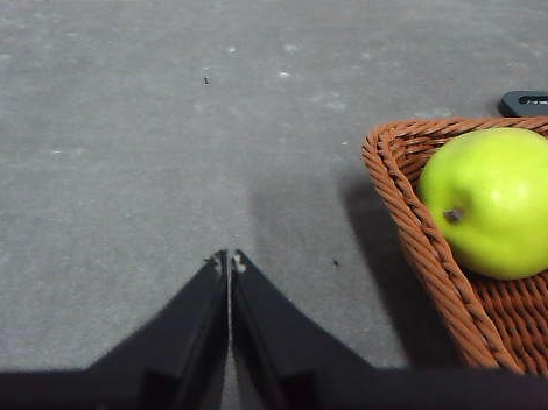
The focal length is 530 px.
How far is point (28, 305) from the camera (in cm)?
27.2
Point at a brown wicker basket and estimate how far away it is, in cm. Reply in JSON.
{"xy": [529, 324], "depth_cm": 24.4}
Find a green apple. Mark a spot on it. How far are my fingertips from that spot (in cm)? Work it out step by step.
Where the fingertips would meet: pixel (228, 268), depth ≈ 13.3 cm
Green apple: pixel (501, 192), depth ≈ 23.2 cm
Forward = object depth - fingertip depth = 23.2 - 13.3 = 9.9 cm
Right of the fingertips ≈ 11.9 cm
Down from the fingertips ≈ -1.3 cm
Straight-line distance = √(forward² + right² + down²) = √(9.9² + 11.9² + (-1.3)²) = 15.5 cm
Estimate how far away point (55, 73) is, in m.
0.519
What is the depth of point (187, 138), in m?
0.417
